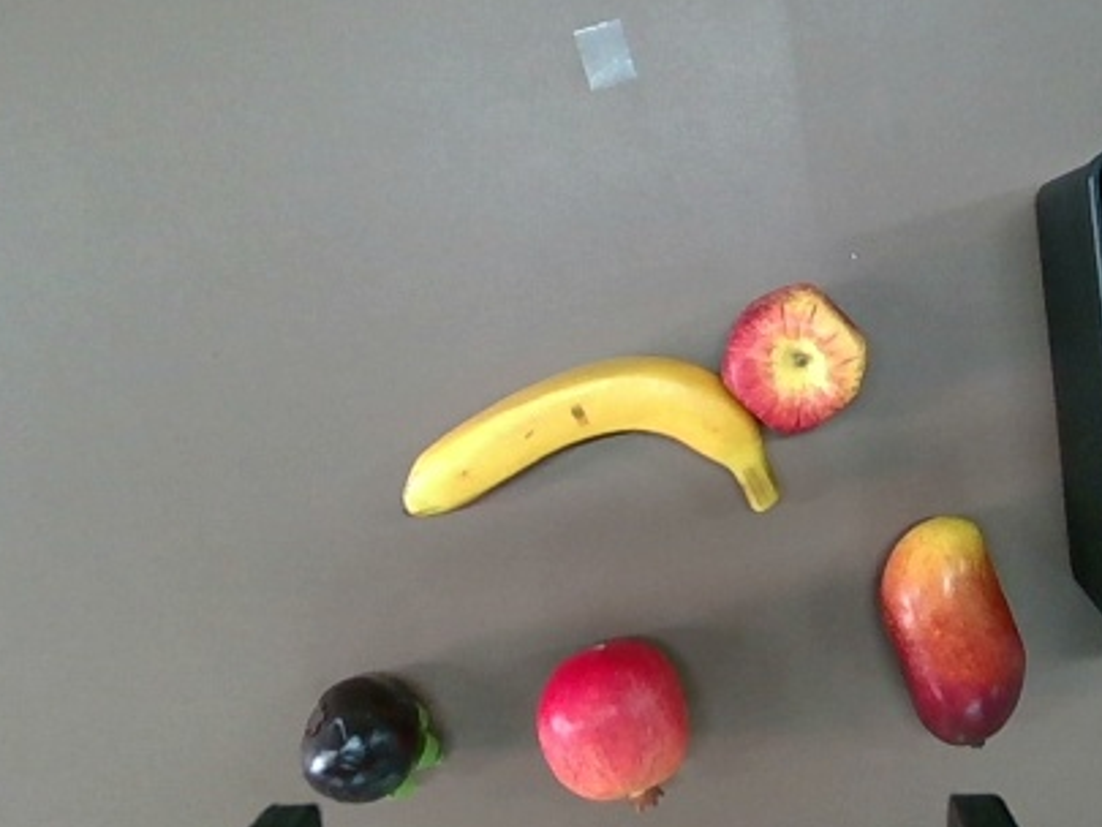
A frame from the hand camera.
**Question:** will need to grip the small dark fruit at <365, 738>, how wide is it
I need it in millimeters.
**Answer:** 61 millimeters

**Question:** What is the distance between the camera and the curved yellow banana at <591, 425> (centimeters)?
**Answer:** 51.9 centimeters

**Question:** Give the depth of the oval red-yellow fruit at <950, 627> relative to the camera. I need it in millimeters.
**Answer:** 529 millimeters

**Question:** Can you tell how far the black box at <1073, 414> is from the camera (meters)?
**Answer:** 0.532 meters

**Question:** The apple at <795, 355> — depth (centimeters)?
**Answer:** 49.1 centimeters

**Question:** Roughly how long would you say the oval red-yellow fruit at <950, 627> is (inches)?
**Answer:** 4.6 inches

